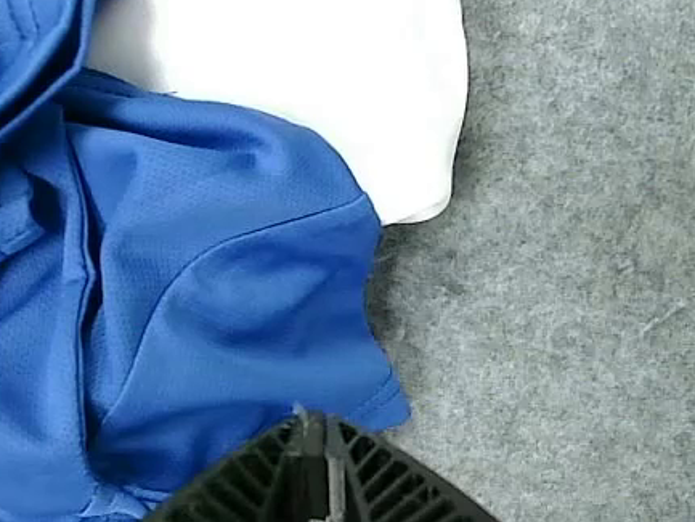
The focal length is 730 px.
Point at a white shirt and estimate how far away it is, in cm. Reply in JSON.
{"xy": [296, 34], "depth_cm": 20.9}
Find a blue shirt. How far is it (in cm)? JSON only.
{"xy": [103, 307], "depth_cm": 18.2}
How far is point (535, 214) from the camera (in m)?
0.263
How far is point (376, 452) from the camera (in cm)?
11.9
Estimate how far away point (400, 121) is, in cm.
21.3
